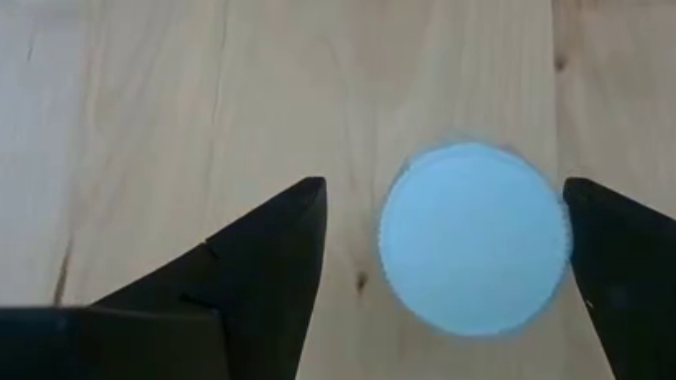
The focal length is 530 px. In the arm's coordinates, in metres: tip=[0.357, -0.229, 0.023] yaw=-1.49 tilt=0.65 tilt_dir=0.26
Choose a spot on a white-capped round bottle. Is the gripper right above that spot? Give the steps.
White-capped round bottle: at (475, 239)
Going straight down, the gripper lands at: (446, 203)
Error right in the picture ≈ 0.006 m
Error up in the picture ≈ -0.009 m
Picture right, in the arm's axes = (cos(yaw), sin(yaw)) = (cos(-1.49), sin(-1.49)) = (0.081, -0.997)
Picture up, in the arm's axes = (-sin(yaw), cos(yaw)) = (0.997, 0.081)
Move = error right × picture right + error up × picture up = 0.006 × (0.081, -0.997) + (-0.009) × (0.997, 0.081) = (-0.008, -0.007) m
Goal = tip + move = (0.357, -0.229) + (-0.008, -0.007) = (0.349, -0.236) m
Length of the move = √((-0.008)² + (-0.007)²) = 0.011 m
Lined up (within 0.02 m)? 0.011 < 0.02, so yes
